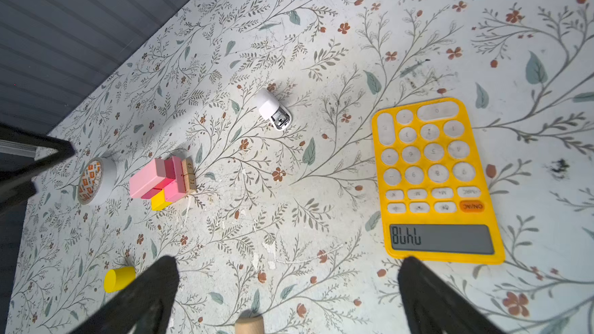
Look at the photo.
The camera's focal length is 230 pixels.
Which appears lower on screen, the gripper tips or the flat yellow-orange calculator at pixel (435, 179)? the gripper tips
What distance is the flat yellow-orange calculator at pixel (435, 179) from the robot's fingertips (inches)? 7.0 in
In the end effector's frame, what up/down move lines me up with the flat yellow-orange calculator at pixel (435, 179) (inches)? down by 1.5 in
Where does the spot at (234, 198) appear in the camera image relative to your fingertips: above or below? above
